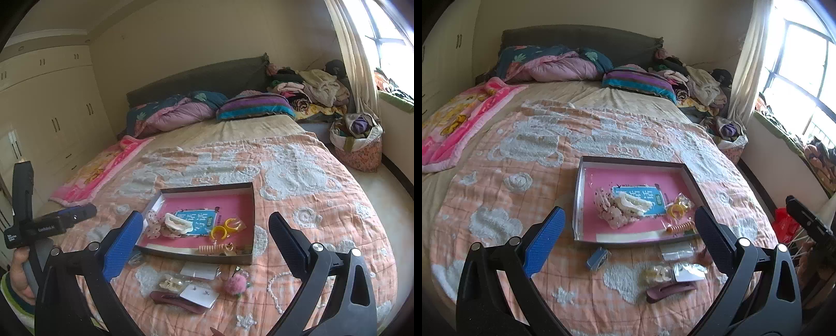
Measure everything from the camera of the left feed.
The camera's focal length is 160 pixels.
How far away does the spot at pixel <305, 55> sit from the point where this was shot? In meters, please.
1.415 m

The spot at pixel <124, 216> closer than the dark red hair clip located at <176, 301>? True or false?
False

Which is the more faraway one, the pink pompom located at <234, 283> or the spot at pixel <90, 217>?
The pink pompom located at <234, 283>

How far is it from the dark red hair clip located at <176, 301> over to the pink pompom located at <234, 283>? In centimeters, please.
11.1 cm

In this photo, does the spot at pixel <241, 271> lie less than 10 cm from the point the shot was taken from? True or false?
False

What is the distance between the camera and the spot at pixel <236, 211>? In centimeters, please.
39.0 cm

